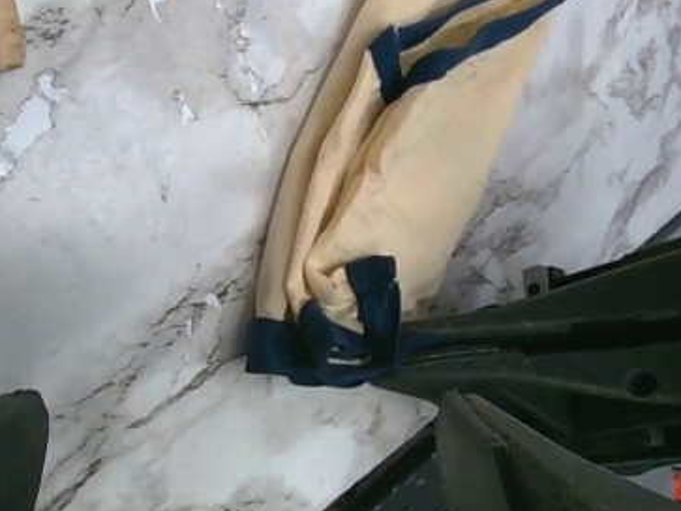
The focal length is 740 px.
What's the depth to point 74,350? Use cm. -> 16.1 centimeters.
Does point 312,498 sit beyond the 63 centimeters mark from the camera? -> No.
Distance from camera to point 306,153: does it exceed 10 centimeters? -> Yes.
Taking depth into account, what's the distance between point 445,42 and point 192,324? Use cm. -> 11.2 centimeters.
